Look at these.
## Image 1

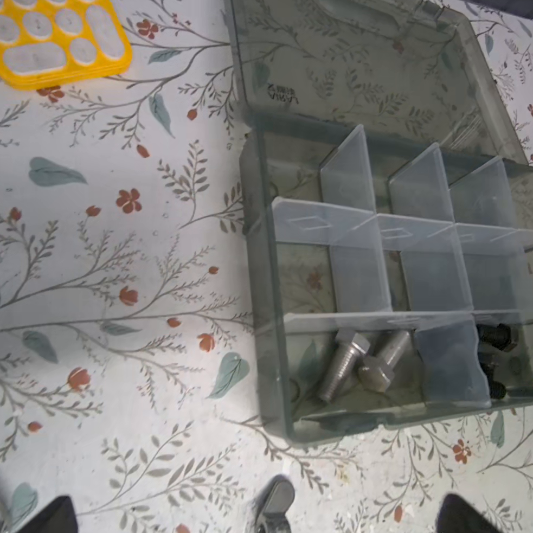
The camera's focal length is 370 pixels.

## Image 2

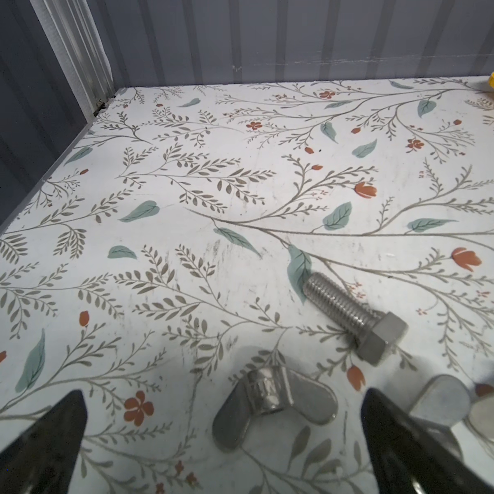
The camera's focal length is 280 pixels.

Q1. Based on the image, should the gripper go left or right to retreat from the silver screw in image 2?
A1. left

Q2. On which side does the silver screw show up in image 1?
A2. right

